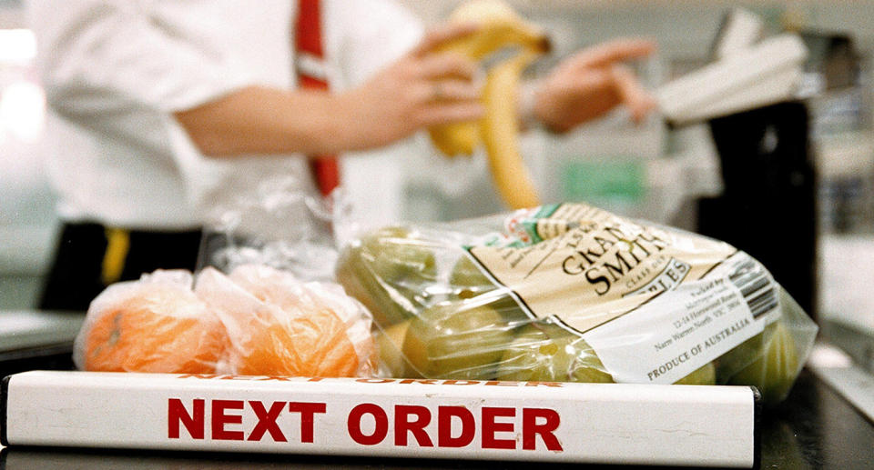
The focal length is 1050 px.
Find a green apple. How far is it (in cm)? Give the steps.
Position in the image: (456, 341)
Endpoints: (403, 345), (512, 336)
Apparent size = sqrt((512 - 403)**2 + (345 - 336)**2) = 109 px
Actual size ~ 6.4 cm
Depth = focal length * actual size / apparent size = 1050 * 6.4 / 109 = 61.7 cm
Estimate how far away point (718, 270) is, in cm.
63.2
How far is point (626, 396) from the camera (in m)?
0.54
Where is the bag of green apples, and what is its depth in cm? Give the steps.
Position in the image: (576, 302)
Endpoints: (340, 280), (813, 324)
Apparent size = sqrt((813 - 340)**2 + (324 - 280)**2) = 475 px
Actual size ~ 28.4 cm
Depth = focal length * actual size / apparent size = 1050 * 28.4 / 475 = 62.8 cm
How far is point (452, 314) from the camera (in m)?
0.62
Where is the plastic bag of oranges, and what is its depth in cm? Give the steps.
Position in the image: (227, 325)
Endpoints: (85, 323), (369, 328)
Apparent size = sqrt((369 - 85)**2 + (328 - 323)**2) = 284 px
Actual size ~ 17.1 cm
Depth = focal length * actual size / apparent size = 1050 * 17.1 / 284 = 63.2 cm
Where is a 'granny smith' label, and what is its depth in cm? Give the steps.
Position in the image: (632, 288)
Endpoints: (471, 247), (763, 324)
Apparent size = sqrt((763 - 471)**2 + (324 - 247)**2) = 302 px
Actual size ~ 17.9 cm
Depth = focal length * actual size / apparent size = 1050 * 17.9 / 302 = 62.2 cm
